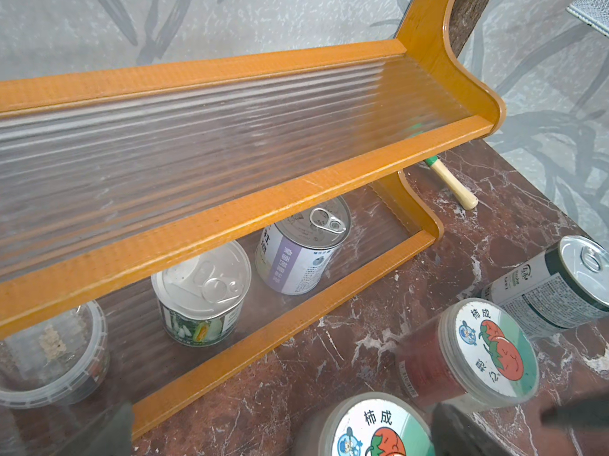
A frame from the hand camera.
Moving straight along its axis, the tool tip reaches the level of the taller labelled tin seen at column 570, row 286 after 0.17 m.
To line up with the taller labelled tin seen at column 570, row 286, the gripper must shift right.
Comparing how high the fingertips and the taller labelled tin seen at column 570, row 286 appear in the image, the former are lower.
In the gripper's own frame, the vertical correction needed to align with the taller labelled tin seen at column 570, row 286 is 0.07 m down.
